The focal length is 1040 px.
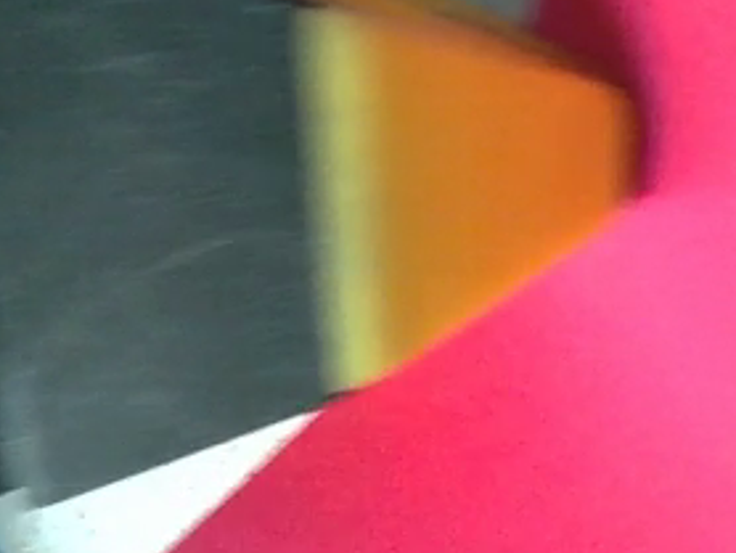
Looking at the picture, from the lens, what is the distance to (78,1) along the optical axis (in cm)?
8.9

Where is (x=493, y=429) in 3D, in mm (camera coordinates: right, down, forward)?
(18, 22, 145)

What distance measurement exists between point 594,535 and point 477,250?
0.161 ft

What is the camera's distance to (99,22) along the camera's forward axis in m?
0.089

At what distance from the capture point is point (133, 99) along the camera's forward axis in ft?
0.299

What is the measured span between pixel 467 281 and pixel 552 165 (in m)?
0.015

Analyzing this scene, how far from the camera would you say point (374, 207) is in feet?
0.304

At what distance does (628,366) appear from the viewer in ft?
0.393

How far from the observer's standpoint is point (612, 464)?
0.125 m

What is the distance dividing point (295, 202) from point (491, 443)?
0.214ft

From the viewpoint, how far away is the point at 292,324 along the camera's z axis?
0.097 metres

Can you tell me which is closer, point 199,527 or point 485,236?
point 485,236

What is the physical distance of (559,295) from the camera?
0.423ft

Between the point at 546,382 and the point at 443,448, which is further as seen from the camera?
the point at 443,448

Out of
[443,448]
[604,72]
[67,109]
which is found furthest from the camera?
[443,448]

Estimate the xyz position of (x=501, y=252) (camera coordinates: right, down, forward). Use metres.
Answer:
(0.013, -0.002, 0.103)

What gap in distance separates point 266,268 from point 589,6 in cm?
5.1

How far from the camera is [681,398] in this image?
11.3cm

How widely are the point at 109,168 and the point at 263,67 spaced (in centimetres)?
1.6

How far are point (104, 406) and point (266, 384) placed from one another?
0.015m

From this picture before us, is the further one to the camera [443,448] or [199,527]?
[199,527]

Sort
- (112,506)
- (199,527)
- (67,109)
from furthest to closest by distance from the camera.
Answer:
(112,506) > (199,527) > (67,109)

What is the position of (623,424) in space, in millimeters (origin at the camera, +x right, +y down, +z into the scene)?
(31, 18, 122)
